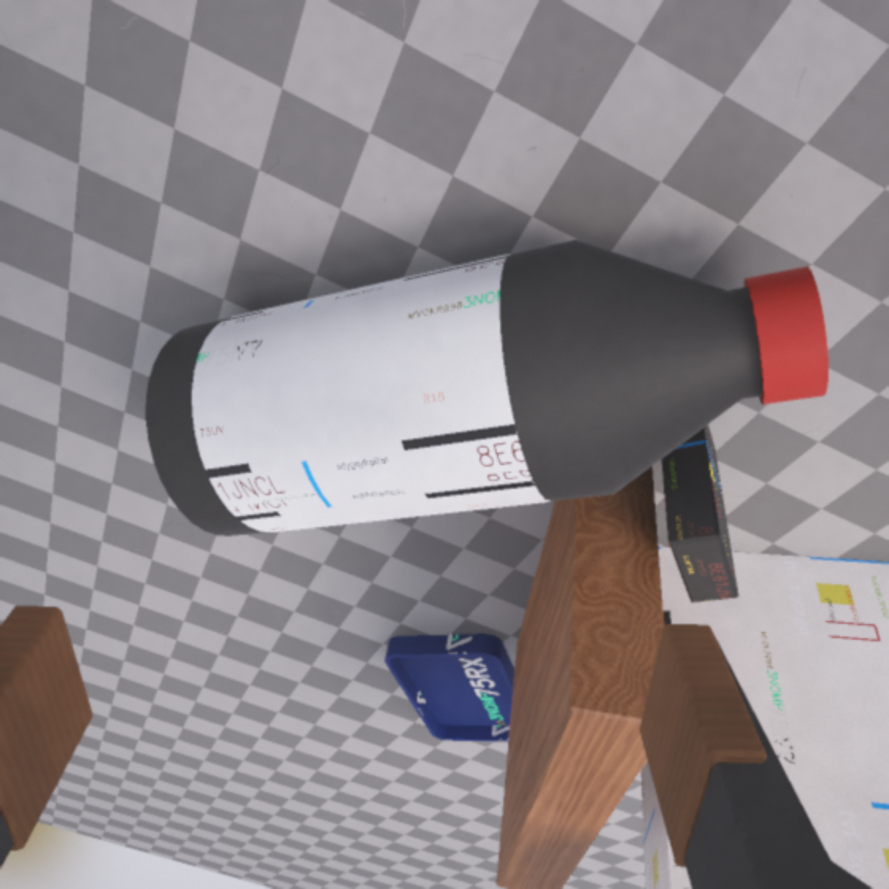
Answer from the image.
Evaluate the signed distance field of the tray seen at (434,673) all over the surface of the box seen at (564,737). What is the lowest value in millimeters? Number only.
7
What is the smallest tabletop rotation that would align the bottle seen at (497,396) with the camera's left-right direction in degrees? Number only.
19
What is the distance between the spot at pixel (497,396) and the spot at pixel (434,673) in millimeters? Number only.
245
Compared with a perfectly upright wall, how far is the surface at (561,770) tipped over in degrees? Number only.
90
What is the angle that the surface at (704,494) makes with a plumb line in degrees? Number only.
1
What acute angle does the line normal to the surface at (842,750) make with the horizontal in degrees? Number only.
0
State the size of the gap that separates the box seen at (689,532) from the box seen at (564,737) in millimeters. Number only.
4
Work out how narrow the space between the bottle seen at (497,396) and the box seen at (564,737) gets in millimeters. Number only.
9
